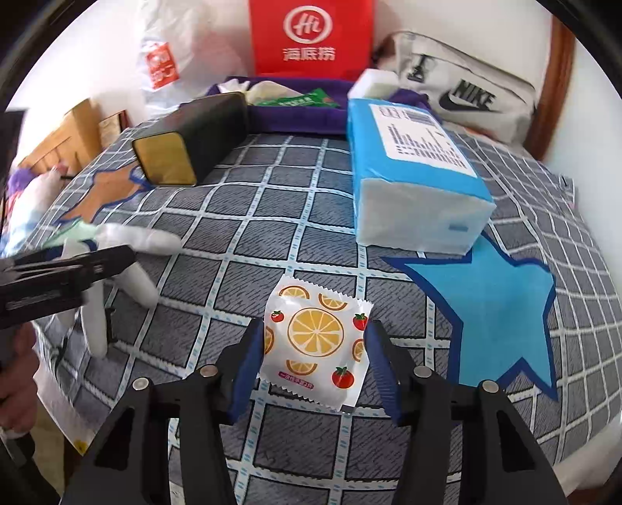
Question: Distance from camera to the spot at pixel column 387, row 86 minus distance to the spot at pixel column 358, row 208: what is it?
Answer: Estimated 0.125 metres.

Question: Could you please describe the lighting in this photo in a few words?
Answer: Bright and fairly even

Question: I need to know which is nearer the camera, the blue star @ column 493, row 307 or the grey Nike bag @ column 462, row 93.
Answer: Closer: the blue star

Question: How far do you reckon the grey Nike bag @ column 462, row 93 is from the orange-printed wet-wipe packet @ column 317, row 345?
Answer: Best guess: 0.480 metres.

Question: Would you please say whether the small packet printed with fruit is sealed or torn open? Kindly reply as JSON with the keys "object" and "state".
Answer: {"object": "fruit-printed packet", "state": "sealed"}

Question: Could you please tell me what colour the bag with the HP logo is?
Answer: The bag with the HP logo is red.

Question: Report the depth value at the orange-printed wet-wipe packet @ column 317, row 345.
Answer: Approximately 0.117 metres.

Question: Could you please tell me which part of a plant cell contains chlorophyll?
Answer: Chlorophyll is found in the chloroplasts of a plant cell.

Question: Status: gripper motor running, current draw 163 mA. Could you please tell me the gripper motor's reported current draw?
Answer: The gripper motor's reported current draw is 163 mA.

